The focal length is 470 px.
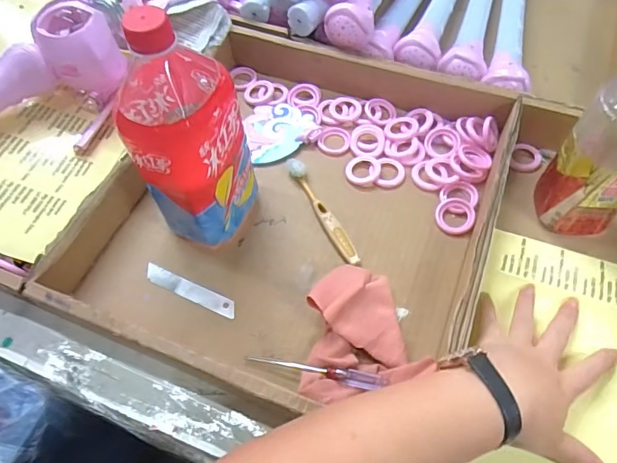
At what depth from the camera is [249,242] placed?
0.47 m

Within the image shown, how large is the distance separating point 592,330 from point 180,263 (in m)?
0.38

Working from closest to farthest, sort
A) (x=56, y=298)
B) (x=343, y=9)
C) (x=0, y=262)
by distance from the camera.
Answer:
(x=56, y=298), (x=0, y=262), (x=343, y=9)

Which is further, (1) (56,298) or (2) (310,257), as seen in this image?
(2) (310,257)

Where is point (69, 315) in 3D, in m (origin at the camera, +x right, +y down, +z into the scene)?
(-0.193, 0.068, 0.381)

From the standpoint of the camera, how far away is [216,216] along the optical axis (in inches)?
16.45

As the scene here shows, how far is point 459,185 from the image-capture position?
1.592ft

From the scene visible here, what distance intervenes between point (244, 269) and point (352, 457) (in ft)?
0.74

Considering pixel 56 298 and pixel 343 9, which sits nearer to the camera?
pixel 56 298

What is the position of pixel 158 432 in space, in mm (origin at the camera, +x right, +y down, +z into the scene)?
(-122, 164, 384)

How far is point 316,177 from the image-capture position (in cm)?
50.2

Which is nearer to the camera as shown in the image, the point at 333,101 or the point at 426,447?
the point at 426,447

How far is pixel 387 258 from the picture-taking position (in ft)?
1.49

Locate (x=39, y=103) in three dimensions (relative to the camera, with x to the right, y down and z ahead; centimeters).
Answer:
(-29.5, -14.1, 51.9)

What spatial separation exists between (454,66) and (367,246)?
232mm

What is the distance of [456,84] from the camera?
502 mm

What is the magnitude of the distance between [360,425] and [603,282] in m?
0.28

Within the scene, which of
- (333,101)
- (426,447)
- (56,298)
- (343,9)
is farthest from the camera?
(333,101)

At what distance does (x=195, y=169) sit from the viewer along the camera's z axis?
36.4 cm

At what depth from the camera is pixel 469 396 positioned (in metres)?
0.29

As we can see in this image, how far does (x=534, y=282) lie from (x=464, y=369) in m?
0.16

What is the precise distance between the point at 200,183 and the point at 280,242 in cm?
11.9

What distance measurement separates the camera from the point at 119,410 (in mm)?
390
